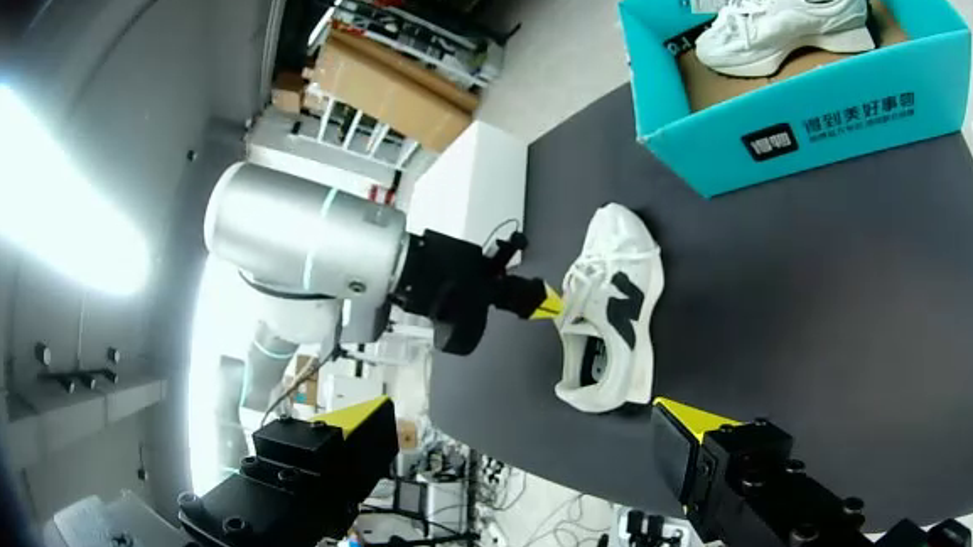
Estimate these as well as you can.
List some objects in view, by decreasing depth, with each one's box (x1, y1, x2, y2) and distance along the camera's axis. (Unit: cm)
white metal rack: [309, 84, 420, 171]; 402.4 cm
brown cardboard box: [293, 355, 319, 410]; 348.8 cm
brown cardboard box: [271, 71, 305, 115]; 344.8 cm
brown cardboard box: [334, 32, 479, 113]; 277.2 cm
brown cardboard box: [314, 34, 470, 152]; 274.3 cm
white sneaker: [555, 204, 664, 412]; 43.0 cm

